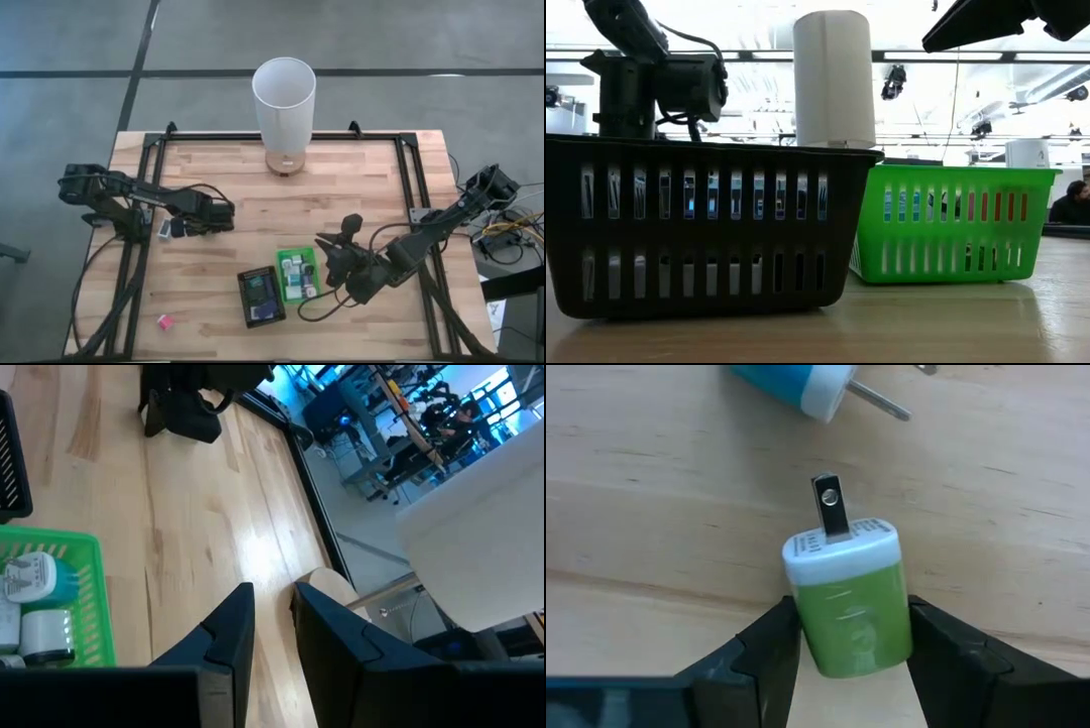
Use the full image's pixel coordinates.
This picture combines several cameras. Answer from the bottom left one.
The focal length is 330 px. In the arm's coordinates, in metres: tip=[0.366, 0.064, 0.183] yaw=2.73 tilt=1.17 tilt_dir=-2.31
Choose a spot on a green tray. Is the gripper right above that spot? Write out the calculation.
Green tray: at (94, 567)
Spot straight below the gripper: (91, 715)
Offset right in the image ≈ -0.040 m
Offset up in the image ≈ 0.079 m
Image right, in the arm's axes = (cos(yaw), sin(yaw)) = (cos(2.73), sin(2.73)) = (-0.916, 0.400)
Image up, in the arm's axes = (-sin(yaw), cos(yaw)) = (-0.400, -0.916)
Move = offset right × image right + offset up × image up = -0.040 × (-0.916, 0.400) + 0.079 × (-0.400, -0.916) = (0.005, -0.088) m
New position = tip + move = (0.366, 0.064) + (0.005, -0.088) = (0.371, -0.024) m
Length of the move = √(0.005² + (-0.088)²) = 0.088 m
Lined up (within 0.02 m)? 0.088 ≥ 0.02, so no
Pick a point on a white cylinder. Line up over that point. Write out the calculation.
White cylinder: at (503, 525)
Spot straight below the gripper: (91, 715)
Offset right in the image ≈ 0.234 m
Offset up in the image ≈ 0.140 m
Image right, in the arm's axes = (cos(yaw), sin(yaw)) = (cos(2.73), sin(2.73)) = (-0.916, 0.400)
Image up, in the arm's axes = (-sin(yaw), cos(yaw)) = (-0.400, -0.916)
Move = offset right × image right + offset up × image up = 0.234 × (-0.916, 0.400) + 0.140 × (-0.400, -0.916) = (-0.270, -0.035) m
New position = tip + move = (0.366, 0.064) + (-0.270, -0.035) = (0.096, 0.029) m
Length of the move = √((-0.270)² + (-0.035)²) = 0.272 m
Lined up before moving (within 0.02 m)? 0.272 ≥ 0.02, so no
